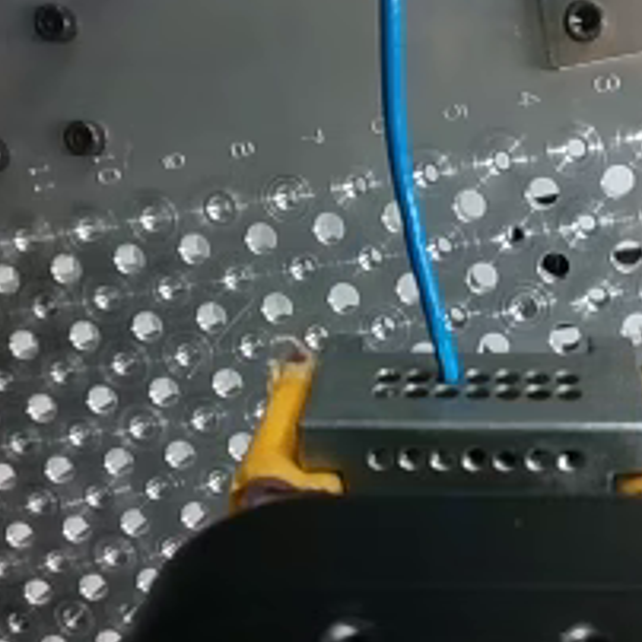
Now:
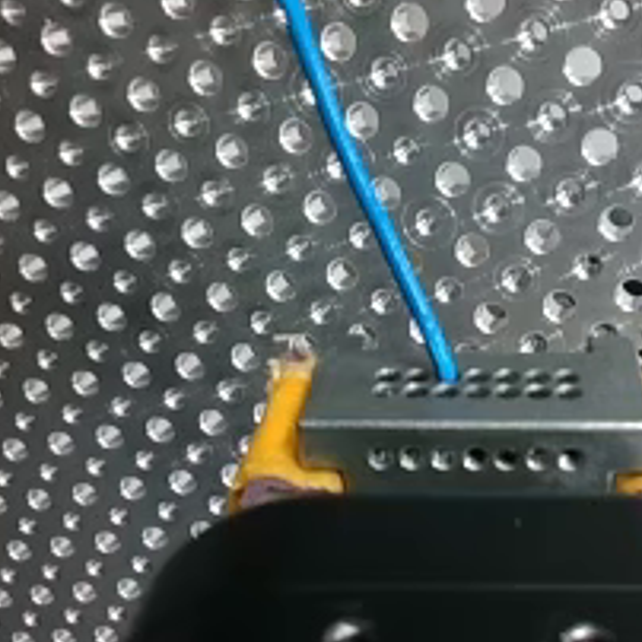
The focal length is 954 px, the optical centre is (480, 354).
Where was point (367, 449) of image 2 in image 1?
moved
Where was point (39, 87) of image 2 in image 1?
out of view
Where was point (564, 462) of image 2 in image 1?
moved
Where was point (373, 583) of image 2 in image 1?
on the gripper
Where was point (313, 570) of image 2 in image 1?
on the gripper
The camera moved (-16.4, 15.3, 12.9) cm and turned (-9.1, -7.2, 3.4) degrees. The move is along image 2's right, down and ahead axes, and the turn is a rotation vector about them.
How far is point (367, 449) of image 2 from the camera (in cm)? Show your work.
In image 1: it moved, so can't triangulate
Depth ≈ 11.4 cm
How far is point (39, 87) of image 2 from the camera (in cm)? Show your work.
In image 1: out of view, so can't triangulate
Depth ≈ 29.9 cm
